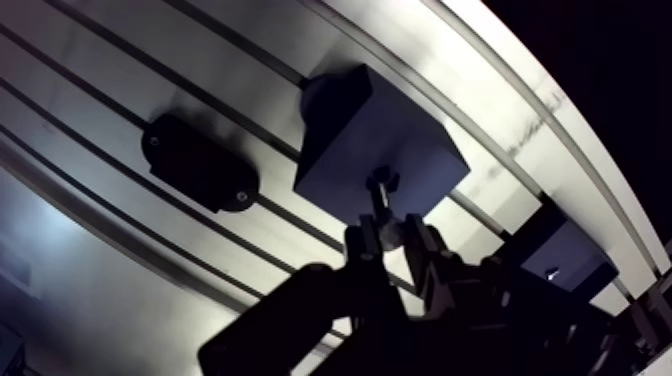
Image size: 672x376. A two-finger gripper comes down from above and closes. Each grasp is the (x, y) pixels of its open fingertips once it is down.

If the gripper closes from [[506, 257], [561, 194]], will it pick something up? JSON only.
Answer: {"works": false, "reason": "off_balance"}

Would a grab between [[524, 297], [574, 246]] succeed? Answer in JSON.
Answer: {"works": false, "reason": "finger_hits_object"}

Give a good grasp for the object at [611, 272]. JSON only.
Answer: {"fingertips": [[539, 276], [592, 221]]}

